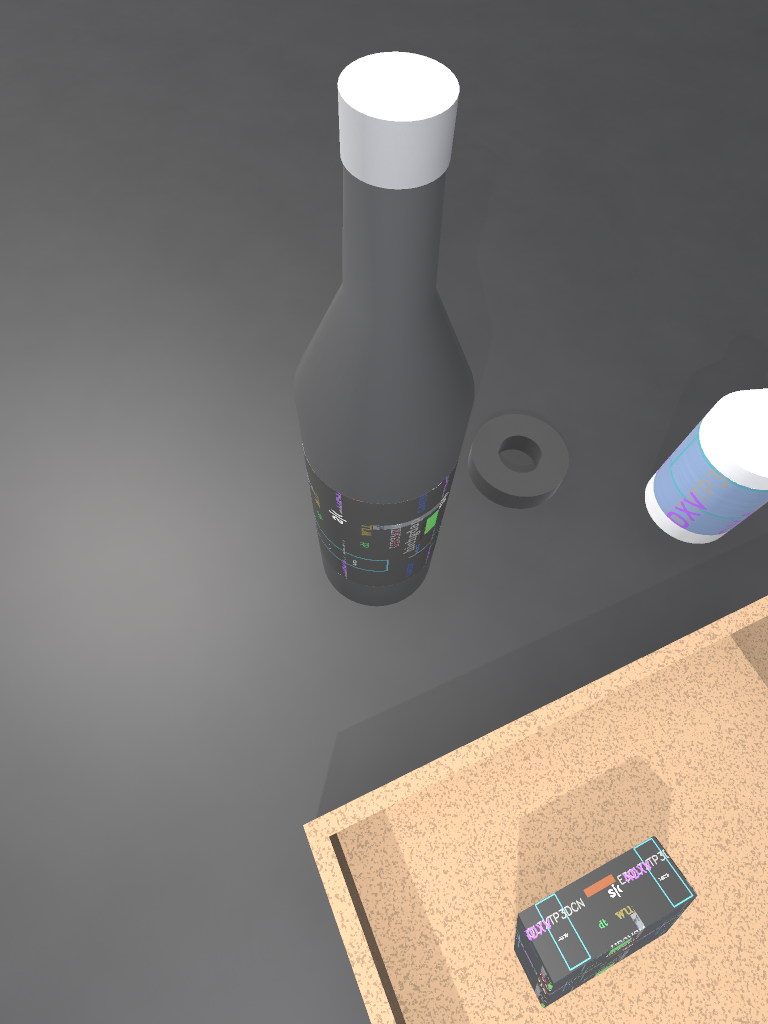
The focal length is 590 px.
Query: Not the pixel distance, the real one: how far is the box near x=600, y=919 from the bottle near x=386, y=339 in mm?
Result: It comes to 263 millimeters.
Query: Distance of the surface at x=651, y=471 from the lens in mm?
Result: About 452 millimeters.
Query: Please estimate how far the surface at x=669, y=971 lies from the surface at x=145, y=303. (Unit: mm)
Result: Approximately 589 millimeters.
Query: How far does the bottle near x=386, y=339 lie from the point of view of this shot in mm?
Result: Somewhere near 199 millimeters.
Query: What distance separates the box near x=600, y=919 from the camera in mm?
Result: Somewhere near 260 millimeters.
